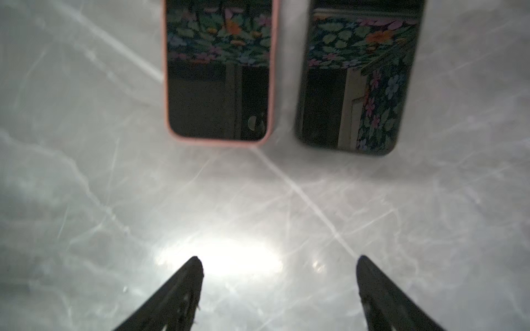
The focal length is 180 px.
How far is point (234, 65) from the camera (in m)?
0.123
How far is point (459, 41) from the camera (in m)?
0.130
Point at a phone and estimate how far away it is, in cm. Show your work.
Position in the image: (219, 36)
Endpoints: (165, 72), (273, 73)
Apparent size = √((273 - 165)² + (73 - 72)²) = 108 px
Physical size ≈ 7.2 cm
Distance from the camera = focal length × physical size / apparent size = 180 × 7.2 / 108 = 12.0 cm
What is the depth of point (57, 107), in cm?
13.2
